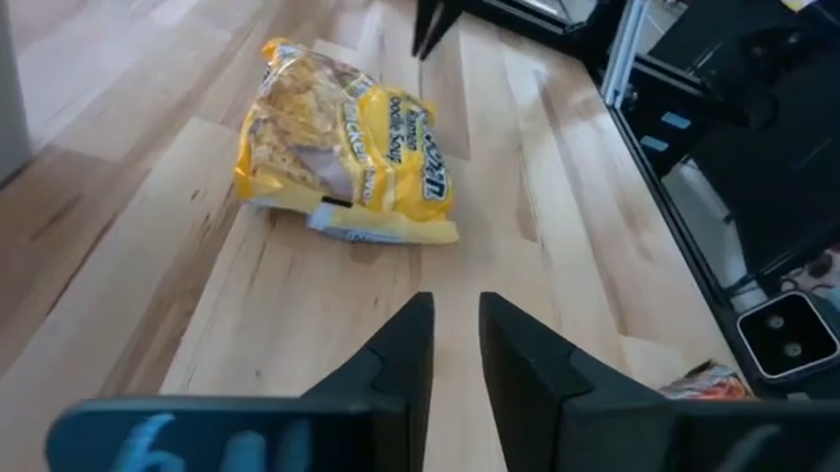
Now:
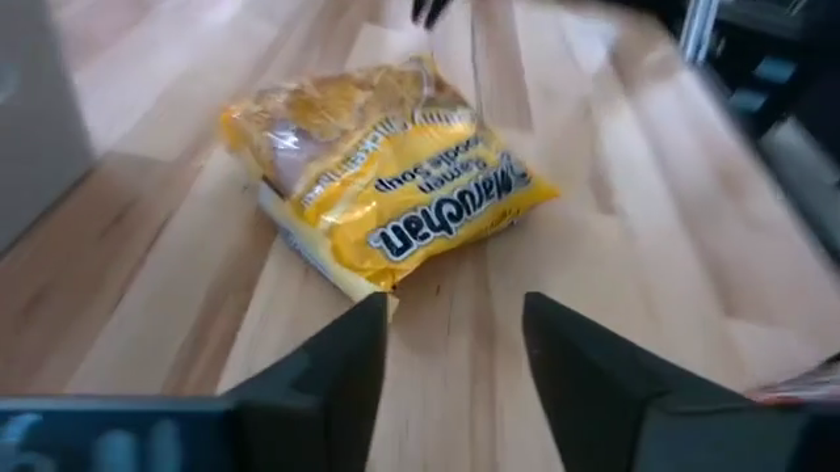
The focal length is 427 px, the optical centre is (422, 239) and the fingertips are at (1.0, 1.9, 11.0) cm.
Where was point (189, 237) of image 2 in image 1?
[135, 240]
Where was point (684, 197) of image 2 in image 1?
[595, 228]
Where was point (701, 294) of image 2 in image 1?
[602, 315]
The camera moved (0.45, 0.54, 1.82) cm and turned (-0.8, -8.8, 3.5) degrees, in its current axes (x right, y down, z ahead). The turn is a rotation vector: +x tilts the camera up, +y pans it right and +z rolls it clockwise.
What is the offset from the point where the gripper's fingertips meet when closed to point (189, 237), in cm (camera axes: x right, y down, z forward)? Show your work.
Same point in image 1: (135, 240)
Lens distortion: small
Without the rotation = (135, 240) rotated by (0.8, 8.8, -3.5) degrees = (222, 248)
Parallax in x = 222 - 189 = 33 px
Pixels from centre = 222 - 422 = -200 px
Depth = (focal length * move right - pixels from centre * move ahead) / parallax = (427 * 0.45 - (-200) * 1.82) / 33 = (192.15 - (-364)) / 33 = 556.15 / 33 = 16.9 cm
Right of the camera = (x - centre x) * depth / focal length = (189 - 422) * 16.9 / 427 = -9.2 cm
Down from the camera = (y - centre y) * depth / focal length = (237 - 239) * 16.9 / 427 = -0.1 cm
From the fingertips = (right, down, depth) - fingertips = (-9.2, -0.1, 16.9) - (1.0, 1.9, 11.0) = (-10.2, -2.0, 5.9) cm
Would the fingertips close on that exact spot? no
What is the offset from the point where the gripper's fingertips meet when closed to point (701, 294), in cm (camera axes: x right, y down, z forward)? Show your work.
Same point in image 1: (602, 315)
Lens distortion: small, but the shift is too small to rely on once the turn is undone
Estimated depth: about 21.8 cm
Right of the camera: about 14.4 cm
Down from the camera: about 2.8 cm
From the fingertips = (right, down, depth) - fingertips = (14.4, 2.8, 21.8) - (1.0, 1.9, 11.0) = (13.4, 0.9, 10.8) cm
Would the fingertips close on that exact spot? no
